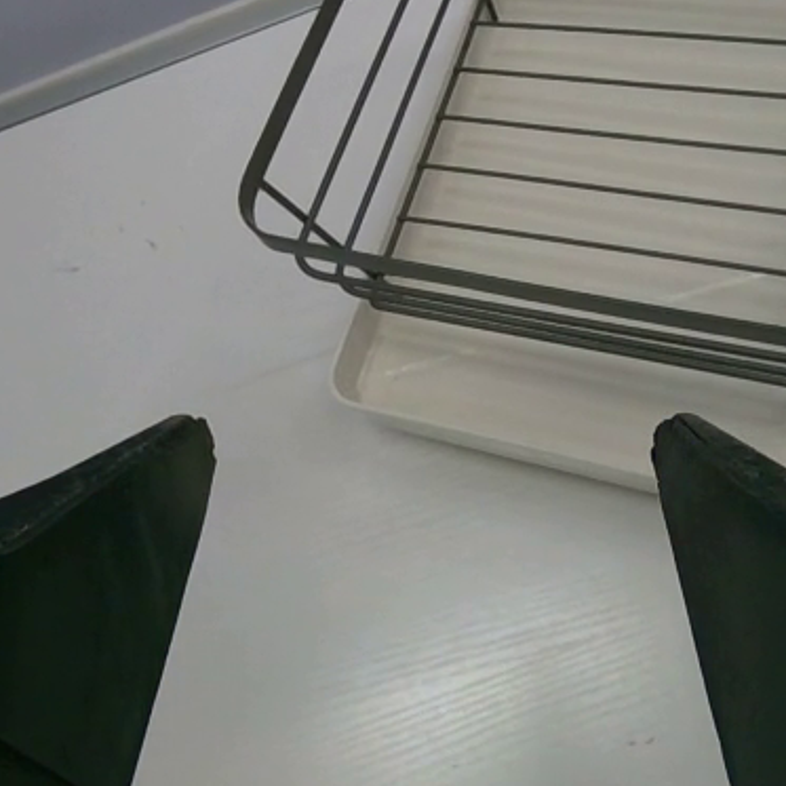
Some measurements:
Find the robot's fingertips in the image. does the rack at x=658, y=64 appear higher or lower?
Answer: higher
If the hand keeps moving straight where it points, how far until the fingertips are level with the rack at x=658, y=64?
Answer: 27.8 cm
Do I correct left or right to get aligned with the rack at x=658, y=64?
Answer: right
